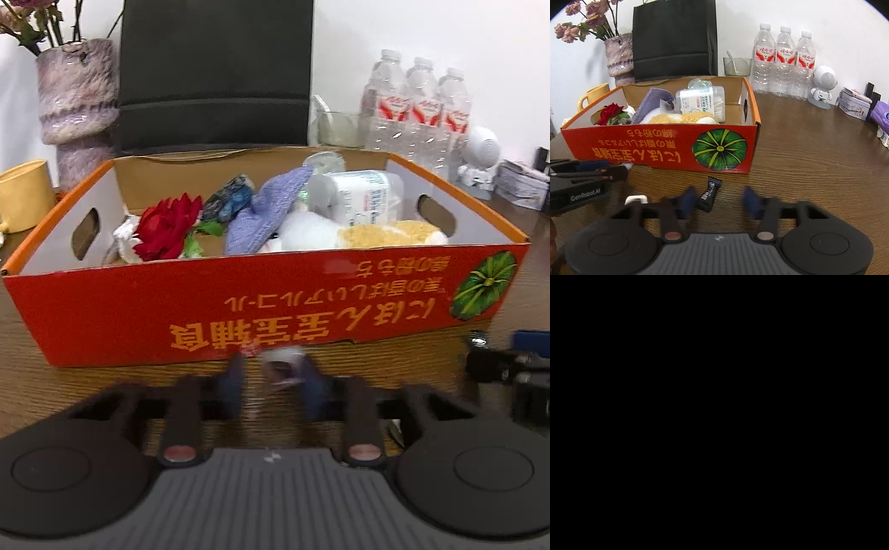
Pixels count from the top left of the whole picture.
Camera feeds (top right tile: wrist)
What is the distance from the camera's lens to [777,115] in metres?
0.33

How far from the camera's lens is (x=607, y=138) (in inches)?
6.60

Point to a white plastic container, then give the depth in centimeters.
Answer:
(700, 101), 25.3 centimeters

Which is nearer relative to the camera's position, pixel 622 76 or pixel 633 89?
pixel 633 89

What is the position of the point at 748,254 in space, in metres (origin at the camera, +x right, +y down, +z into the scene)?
(0.010, 0.035, 0.046)

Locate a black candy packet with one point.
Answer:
[709,195]

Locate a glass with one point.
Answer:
(737,65)

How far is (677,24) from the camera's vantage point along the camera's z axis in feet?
0.99

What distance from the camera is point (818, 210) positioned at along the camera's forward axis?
71 mm

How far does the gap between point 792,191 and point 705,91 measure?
20.2 centimetres

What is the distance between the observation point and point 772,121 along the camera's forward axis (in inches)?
12.16

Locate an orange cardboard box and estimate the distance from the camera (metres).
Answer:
(660, 148), 0.172 metres

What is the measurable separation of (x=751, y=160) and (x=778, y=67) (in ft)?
1.16

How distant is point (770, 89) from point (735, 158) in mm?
367

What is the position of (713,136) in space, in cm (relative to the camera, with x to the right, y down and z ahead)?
(-0.6, -1.6, 15.6)

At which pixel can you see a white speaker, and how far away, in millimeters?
(823, 85), 362 millimeters

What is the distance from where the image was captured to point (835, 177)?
18.3 centimetres

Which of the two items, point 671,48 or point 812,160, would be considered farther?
point 671,48

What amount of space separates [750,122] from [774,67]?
31.8cm

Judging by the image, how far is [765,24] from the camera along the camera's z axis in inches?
12.55

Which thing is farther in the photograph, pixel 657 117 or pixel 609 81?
pixel 609 81

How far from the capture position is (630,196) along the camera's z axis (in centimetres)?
14.6
